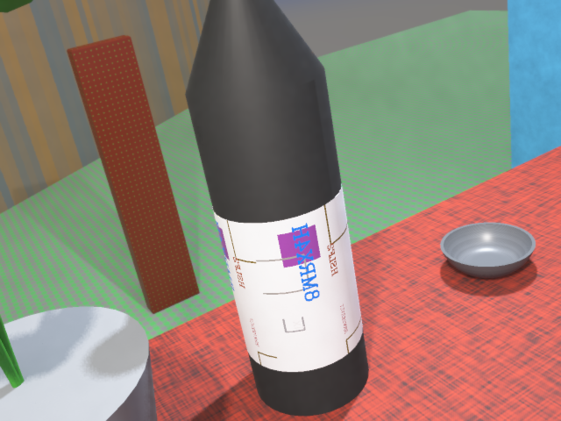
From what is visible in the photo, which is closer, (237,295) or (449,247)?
(237,295)

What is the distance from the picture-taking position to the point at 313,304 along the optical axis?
408mm

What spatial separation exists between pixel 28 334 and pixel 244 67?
0.202 m

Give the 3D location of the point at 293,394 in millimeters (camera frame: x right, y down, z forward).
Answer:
(9, 129, 438)

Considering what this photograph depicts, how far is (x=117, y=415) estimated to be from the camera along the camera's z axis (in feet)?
0.973

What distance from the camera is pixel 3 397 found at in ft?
1.045

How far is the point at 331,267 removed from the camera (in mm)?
406

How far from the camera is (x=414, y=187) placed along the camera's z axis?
2.655 meters

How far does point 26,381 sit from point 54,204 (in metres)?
3.099

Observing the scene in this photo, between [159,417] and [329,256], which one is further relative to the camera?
[159,417]

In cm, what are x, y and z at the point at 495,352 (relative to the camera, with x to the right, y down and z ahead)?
(16.2, 10.7, 47.1)

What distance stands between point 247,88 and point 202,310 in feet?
5.831

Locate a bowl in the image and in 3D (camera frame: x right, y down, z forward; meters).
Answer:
(487, 248), at (0.198, 0.036, 0.596)

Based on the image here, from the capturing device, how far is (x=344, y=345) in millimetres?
432

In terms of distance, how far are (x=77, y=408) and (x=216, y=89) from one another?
18.4 centimetres

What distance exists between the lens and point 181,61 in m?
4.527

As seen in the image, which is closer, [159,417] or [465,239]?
[159,417]

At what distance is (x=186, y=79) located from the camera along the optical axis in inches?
180.74
